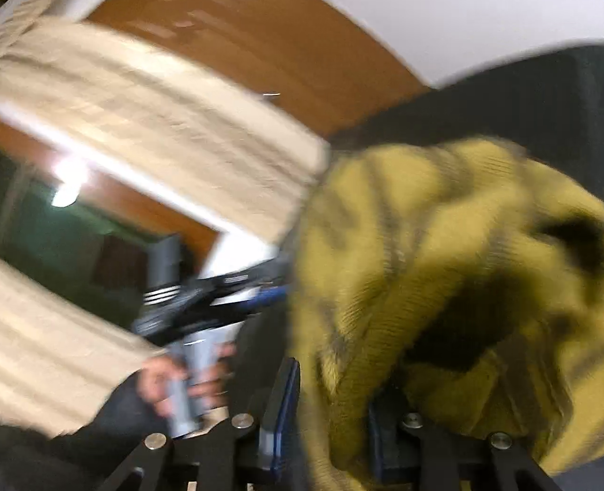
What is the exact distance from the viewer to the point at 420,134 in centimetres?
37.3

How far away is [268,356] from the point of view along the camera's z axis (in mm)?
419

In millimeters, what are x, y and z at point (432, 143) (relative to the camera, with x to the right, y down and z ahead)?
(166, -139, 337)

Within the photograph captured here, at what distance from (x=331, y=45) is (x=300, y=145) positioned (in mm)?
708

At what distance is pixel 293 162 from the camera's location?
3.640 feet

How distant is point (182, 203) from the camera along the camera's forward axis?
37.84 inches

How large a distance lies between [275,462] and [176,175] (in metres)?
1.003

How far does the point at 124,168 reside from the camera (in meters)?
0.850

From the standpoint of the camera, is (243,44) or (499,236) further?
(243,44)

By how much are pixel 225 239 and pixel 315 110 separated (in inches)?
29.05

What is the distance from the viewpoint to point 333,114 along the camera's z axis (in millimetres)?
1318

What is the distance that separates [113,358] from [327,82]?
4.987 ft

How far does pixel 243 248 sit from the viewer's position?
1.079 m

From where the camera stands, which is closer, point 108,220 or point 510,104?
point 510,104

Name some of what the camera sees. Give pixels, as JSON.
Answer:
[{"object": "sweater", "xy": [465, 287]}]

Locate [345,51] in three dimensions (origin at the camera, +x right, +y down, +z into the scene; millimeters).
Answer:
(202, -1080, 1320)

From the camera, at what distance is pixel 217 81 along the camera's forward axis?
0.981m

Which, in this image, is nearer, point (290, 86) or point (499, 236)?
point (499, 236)
